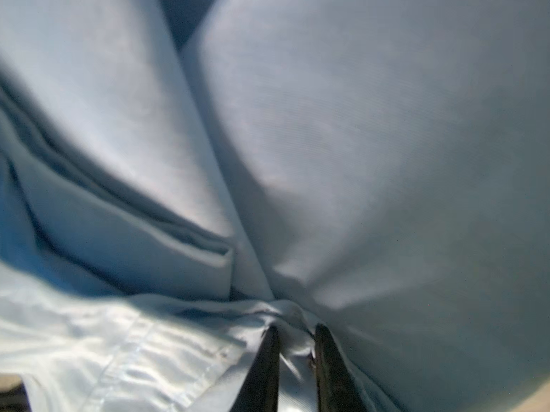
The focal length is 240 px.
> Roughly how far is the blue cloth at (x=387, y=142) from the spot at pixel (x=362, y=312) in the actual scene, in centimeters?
5.5 cm
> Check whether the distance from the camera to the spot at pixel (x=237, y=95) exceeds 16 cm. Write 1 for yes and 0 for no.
0
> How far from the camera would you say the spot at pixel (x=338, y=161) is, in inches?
2.6 in
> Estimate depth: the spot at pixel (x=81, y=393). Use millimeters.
109 mm
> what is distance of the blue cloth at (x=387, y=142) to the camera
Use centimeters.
6.1 cm
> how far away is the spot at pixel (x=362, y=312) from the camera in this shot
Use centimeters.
8.1 cm
